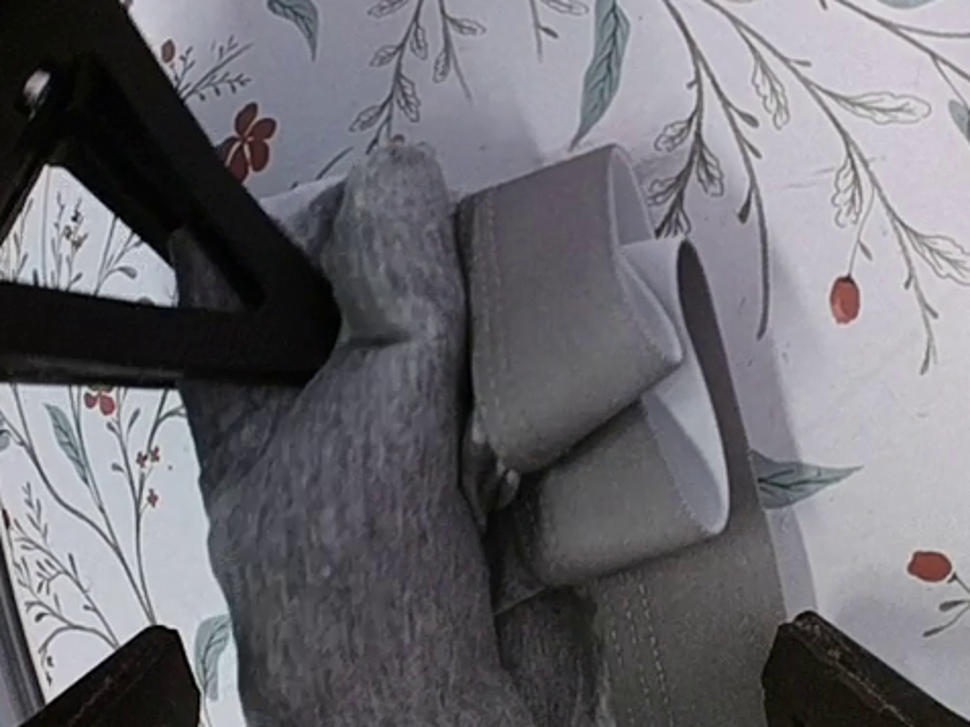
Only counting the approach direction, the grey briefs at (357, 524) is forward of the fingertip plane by 0.007 meters.
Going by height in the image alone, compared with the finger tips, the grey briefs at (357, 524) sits higher.
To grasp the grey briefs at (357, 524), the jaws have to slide left.
